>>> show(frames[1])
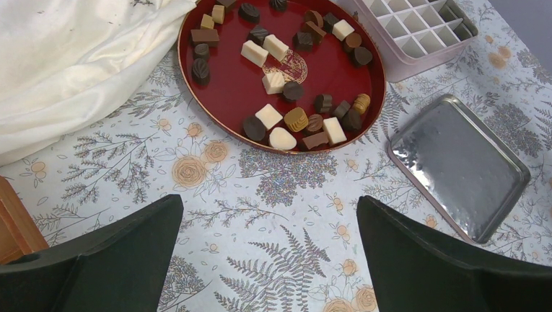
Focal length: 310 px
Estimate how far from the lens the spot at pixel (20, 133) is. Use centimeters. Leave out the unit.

28.4

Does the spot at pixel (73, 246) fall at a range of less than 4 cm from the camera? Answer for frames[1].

No.

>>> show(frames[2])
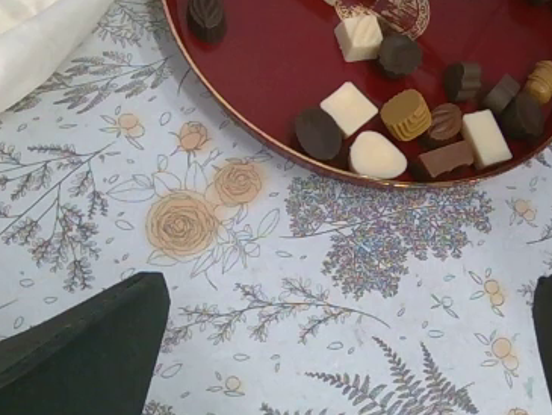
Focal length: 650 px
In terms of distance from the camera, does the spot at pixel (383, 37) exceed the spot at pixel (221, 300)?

Yes.

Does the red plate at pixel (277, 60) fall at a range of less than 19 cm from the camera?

No.

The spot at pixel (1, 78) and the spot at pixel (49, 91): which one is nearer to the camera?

spot at pixel (1, 78)

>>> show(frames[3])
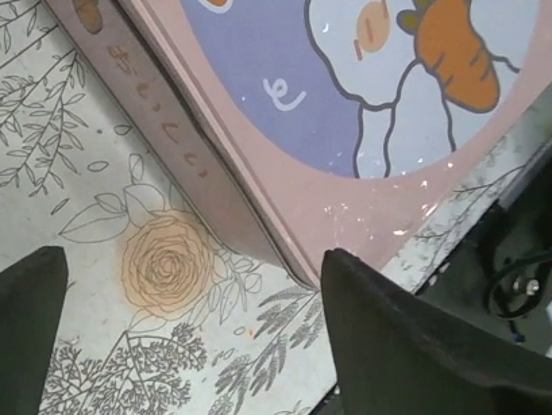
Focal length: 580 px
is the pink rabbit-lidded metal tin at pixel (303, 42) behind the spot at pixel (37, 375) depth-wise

Yes.

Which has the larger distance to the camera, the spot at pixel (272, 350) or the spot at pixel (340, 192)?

spot at pixel (272, 350)

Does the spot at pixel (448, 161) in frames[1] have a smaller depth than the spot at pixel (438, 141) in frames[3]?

No.

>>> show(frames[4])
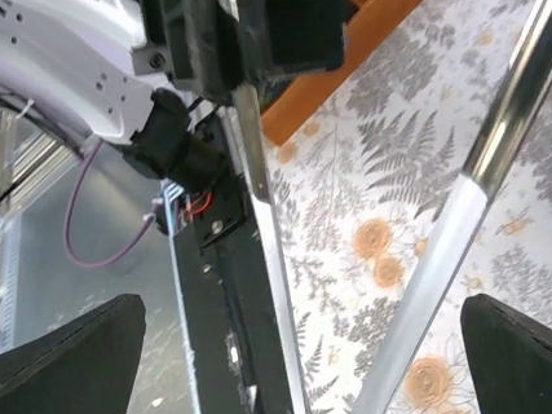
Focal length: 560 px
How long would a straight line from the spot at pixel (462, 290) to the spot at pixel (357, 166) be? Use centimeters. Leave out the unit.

18.2

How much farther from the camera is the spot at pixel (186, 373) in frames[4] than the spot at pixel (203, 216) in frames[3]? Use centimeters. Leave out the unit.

36.8

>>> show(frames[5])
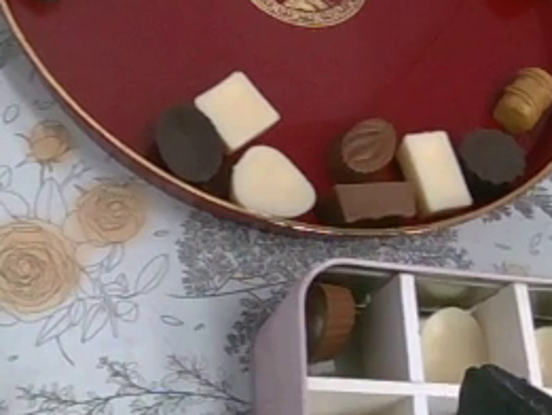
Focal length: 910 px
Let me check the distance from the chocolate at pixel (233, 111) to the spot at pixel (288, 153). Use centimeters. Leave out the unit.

3.3

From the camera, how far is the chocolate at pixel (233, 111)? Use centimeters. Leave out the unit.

37.7

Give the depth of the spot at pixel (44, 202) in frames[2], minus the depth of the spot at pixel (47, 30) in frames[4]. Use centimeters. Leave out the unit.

-11.9

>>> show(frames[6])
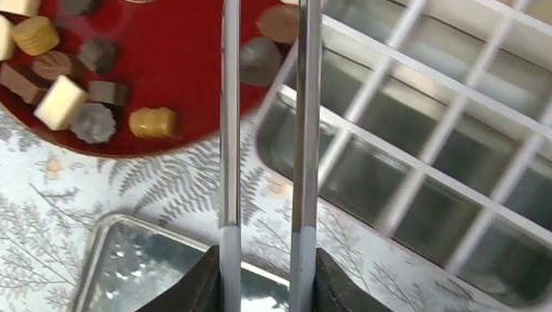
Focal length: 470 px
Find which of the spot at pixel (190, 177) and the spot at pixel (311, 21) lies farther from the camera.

spot at pixel (190, 177)

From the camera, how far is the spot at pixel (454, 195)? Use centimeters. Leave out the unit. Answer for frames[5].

39.3

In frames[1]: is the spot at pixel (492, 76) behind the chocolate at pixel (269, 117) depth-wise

Yes.

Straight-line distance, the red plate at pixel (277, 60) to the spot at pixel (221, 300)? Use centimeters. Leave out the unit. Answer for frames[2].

16.0

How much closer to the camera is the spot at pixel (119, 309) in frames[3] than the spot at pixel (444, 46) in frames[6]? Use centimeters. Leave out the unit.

9.6

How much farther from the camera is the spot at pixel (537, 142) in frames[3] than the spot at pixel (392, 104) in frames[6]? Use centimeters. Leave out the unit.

5.5

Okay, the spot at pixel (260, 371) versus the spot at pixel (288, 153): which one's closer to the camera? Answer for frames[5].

spot at pixel (260, 371)

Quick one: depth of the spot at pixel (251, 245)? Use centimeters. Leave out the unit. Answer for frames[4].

61.6

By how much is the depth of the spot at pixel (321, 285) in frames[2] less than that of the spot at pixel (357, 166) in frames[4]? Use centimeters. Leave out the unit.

20.1

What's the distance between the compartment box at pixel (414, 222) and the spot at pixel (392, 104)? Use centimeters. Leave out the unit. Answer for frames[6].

7.7

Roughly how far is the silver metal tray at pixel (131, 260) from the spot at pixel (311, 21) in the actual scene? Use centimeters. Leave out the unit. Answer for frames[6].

26.6

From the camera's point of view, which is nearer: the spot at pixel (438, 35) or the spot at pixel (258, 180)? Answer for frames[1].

spot at pixel (258, 180)

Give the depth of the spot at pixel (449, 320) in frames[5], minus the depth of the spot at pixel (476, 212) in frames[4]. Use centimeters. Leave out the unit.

19.9

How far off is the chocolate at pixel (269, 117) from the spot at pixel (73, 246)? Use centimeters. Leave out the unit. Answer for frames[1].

32.5

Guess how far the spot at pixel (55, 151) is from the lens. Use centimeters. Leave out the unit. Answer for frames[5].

36.8

